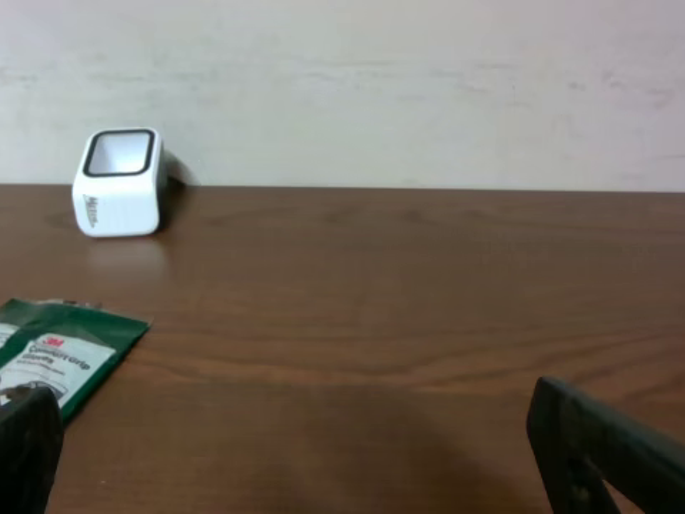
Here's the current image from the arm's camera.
**Estimate the distance from the camera to the packet at [52, 344]. Use centimetres. Reply in plain English.**
Its depth is about 32.9 cm.

**Tell me which way, left or right, the TCP should go for the packet at [52, 344]. Reply in plain English.**
My answer: left.

